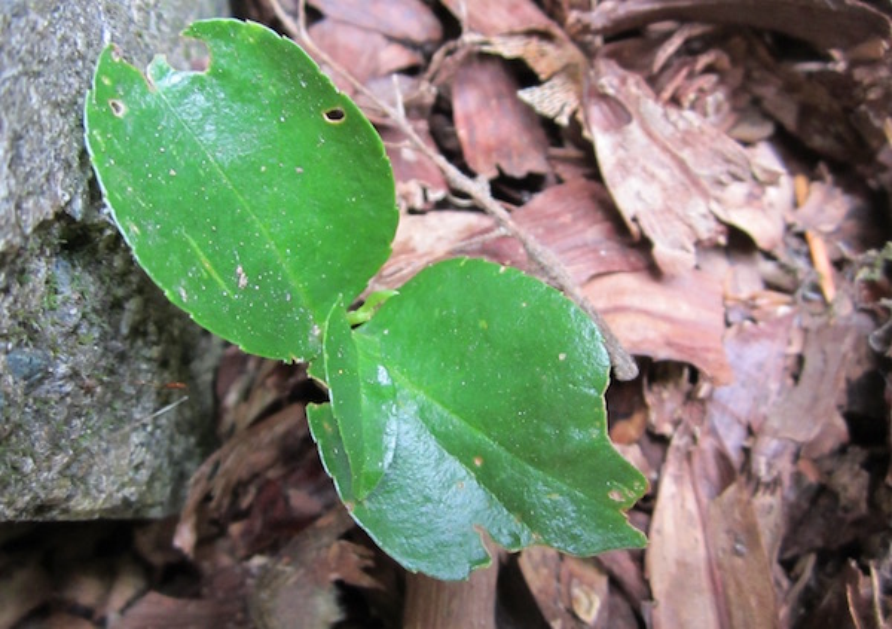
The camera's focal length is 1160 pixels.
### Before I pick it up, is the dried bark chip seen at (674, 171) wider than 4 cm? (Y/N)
N.

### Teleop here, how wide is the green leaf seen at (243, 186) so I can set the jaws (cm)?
~3.7 cm.

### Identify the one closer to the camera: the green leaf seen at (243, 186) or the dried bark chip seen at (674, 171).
The green leaf.

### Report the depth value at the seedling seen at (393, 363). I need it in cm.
~16.8 cm.

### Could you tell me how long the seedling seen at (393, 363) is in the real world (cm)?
~9.7 cm.

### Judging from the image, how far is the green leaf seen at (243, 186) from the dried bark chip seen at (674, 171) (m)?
~0.082 m.

